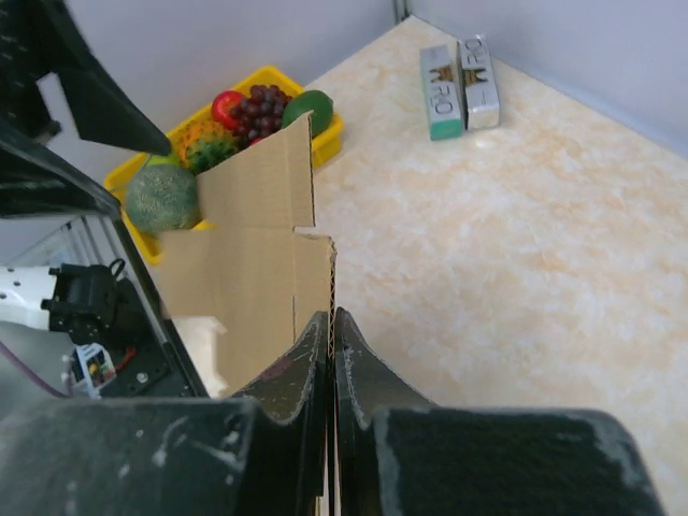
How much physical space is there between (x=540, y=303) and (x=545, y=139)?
10.76 inches

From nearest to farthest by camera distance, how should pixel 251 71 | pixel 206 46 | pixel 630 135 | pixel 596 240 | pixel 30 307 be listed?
pixel 30 307 → pixel 596 240 → pixel 630 135 → pixel 206 46 → pixel 251 71

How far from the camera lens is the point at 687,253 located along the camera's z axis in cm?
50.4

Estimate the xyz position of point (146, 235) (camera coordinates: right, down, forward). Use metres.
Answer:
(-0.307, -0.040, 0.652)

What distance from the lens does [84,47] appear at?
0.933ft

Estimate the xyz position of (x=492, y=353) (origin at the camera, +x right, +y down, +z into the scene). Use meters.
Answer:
(0.177, 0.109, 0.500)

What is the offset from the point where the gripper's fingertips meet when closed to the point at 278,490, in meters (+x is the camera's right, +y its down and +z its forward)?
(-0.003, 0.003, -0.108)

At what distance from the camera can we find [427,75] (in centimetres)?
70.4

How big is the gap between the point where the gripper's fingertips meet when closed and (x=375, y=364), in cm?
5.5

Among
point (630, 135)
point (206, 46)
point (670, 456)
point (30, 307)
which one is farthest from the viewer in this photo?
point (206, 46)

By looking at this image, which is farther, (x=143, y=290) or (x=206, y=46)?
(x=206, y=46)

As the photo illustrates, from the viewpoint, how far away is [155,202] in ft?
1.988

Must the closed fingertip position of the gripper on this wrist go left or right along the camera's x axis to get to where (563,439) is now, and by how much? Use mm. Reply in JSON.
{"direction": "right", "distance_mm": 21}

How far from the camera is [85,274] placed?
0.526 meters

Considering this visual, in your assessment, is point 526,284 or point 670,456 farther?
point 526,284

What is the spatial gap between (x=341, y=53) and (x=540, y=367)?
0.736 meters

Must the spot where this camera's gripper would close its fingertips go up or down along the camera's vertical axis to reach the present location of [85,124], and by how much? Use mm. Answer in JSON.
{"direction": "up", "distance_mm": 124}

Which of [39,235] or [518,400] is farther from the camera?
[39,235]

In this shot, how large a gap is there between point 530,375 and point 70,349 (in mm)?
656

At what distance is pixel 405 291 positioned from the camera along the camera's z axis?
56.4cm

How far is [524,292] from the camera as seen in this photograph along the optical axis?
0.526 metres

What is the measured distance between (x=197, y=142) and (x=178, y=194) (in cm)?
9.6

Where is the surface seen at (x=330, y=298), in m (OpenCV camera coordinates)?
(-0.005, 0.013, 0.151)

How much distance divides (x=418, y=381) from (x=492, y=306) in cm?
13.2

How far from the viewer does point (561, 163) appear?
23.87 inches

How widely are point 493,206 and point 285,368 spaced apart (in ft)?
1.842

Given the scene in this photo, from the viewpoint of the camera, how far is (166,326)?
0.626 m
